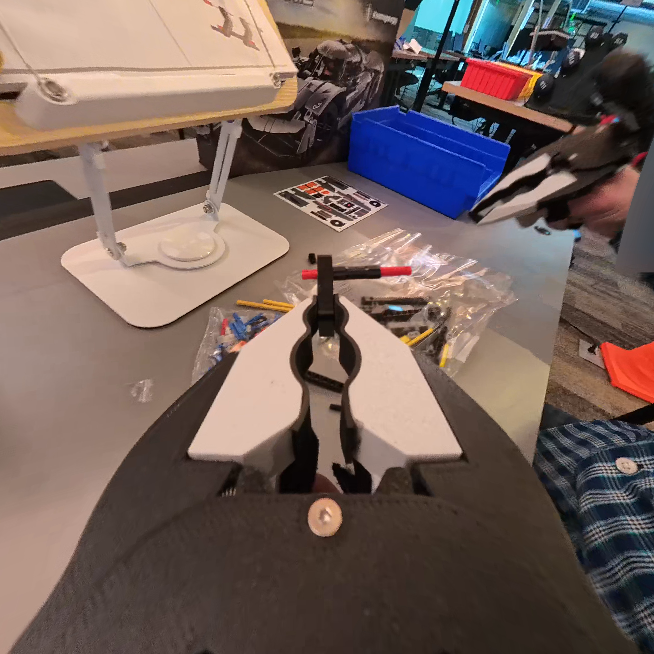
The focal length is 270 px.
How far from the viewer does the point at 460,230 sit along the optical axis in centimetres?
51.9

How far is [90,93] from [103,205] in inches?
4.25

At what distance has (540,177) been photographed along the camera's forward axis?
353mm

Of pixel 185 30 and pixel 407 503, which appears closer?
pixel 407 503

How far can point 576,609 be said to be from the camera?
4.2 centimetres

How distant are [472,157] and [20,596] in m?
0.871

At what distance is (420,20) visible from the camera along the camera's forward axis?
4502 mm

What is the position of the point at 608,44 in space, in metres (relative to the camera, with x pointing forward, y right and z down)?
(1.163, 1.193, -1.199)

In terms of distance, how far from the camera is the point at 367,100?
575 mm

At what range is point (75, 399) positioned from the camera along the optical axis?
217mm

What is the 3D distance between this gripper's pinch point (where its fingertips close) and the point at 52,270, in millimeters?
330

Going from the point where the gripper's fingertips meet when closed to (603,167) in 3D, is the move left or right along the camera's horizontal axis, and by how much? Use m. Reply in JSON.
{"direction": "right", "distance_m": 0.305}

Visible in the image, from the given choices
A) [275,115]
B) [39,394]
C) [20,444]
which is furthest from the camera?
[275,115]

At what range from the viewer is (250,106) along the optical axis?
10.61 inches

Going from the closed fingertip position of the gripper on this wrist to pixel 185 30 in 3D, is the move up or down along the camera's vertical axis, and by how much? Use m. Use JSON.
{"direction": "up", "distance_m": 0.217}

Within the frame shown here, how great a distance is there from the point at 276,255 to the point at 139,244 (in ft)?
0.537

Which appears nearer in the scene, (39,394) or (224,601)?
(224,601)

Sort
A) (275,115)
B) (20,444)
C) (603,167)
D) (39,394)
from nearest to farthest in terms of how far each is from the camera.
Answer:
(20,444) → (39,394) → (603,167) → (275,115)

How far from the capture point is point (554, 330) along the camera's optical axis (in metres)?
0.374

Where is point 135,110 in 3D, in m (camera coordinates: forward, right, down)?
(0.185, -0.129, -0.146)

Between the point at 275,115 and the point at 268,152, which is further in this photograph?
the point at 268,152

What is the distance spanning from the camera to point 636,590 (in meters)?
0.148

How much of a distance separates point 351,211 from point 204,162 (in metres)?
0.280

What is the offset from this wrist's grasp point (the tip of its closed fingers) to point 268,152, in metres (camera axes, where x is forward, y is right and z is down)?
(0.364, -0.109, -0.312)

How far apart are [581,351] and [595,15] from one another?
607.2cm

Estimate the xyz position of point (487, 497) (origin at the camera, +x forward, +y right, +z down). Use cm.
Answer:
(5.6, 3.2, 3.5)

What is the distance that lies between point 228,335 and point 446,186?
1.593 feet
